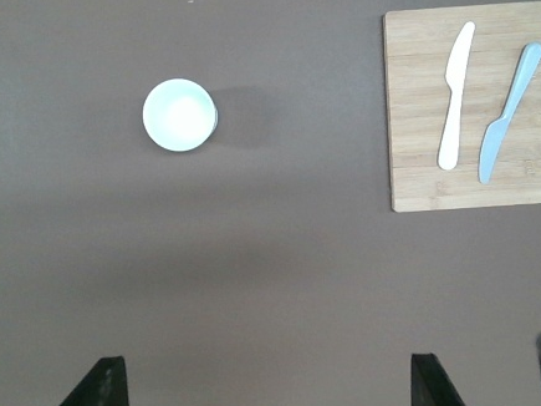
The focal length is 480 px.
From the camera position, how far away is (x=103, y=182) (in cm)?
61.5

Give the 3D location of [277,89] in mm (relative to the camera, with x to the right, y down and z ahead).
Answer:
(9, -138, 581)

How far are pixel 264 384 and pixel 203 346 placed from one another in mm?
94

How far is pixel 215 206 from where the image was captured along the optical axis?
1.997ft

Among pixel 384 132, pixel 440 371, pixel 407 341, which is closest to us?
pixel 440 371

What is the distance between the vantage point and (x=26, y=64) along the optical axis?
59.9 centimetres

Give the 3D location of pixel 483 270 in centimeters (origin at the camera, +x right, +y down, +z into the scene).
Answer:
(26.9, 8.6, 59.5)

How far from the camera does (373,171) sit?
58.7 centimetres

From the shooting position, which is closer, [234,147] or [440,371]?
[440,371]

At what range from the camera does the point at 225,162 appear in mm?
600

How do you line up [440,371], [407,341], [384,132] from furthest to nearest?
[407,341], [384,132], [440,371]

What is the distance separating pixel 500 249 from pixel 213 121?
386 mm

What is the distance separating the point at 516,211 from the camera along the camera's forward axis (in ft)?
1.905

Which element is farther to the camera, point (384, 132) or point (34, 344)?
point (34, 344)

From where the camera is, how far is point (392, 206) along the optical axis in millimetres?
588

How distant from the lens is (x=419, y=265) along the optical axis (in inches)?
23.64

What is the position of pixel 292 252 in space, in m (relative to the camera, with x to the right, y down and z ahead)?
(0.029, 0.062, 0.610)

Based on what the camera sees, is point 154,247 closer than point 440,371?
No

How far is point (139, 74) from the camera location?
0.591m

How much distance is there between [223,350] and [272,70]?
0.362 m

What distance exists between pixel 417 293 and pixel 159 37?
1.474 ft

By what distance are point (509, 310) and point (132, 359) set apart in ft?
1.614

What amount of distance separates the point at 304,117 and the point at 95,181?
273mm
